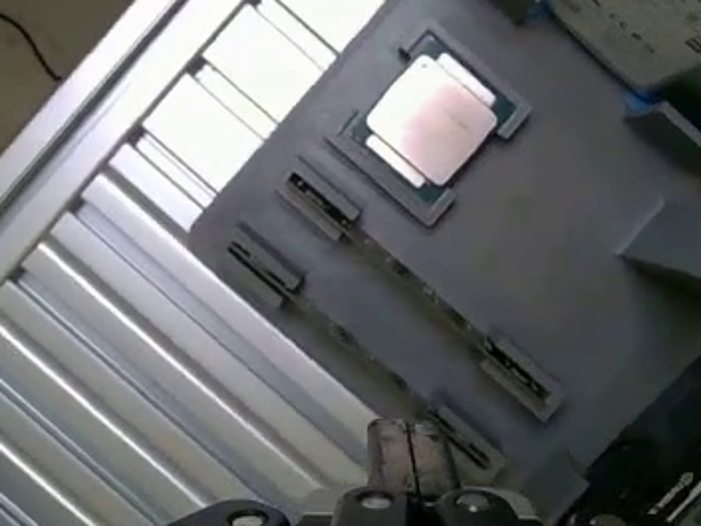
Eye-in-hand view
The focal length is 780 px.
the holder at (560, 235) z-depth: 12.9 inches
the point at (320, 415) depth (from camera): 13.5 inches
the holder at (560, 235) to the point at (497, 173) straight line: 1.5 inches
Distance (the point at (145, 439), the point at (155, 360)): 1.4 inches
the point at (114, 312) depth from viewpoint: 13.4 inches
